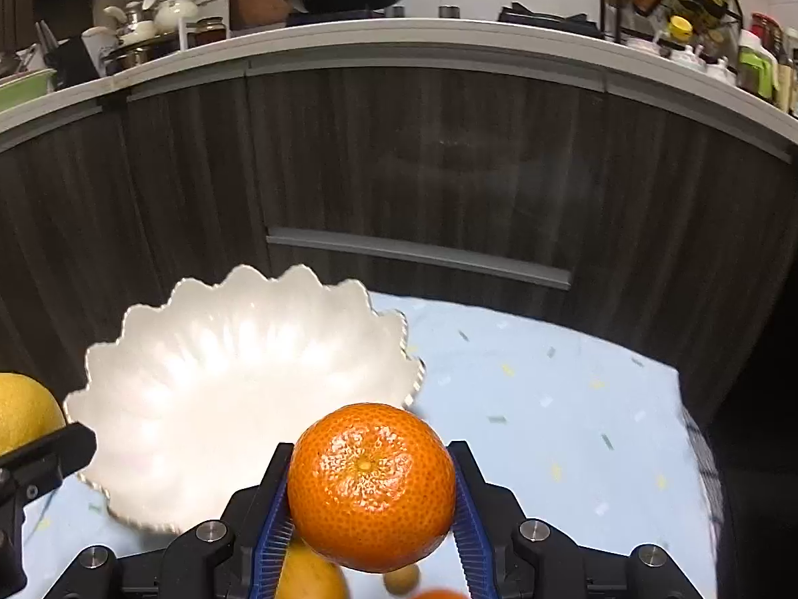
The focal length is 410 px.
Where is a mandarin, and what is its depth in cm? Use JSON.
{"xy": [370, 476], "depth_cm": 8.9}
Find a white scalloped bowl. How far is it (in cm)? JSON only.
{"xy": [211, 377], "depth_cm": 37.4}
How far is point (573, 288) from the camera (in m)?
0.65
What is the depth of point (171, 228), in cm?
87.2
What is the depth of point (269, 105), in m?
0.62
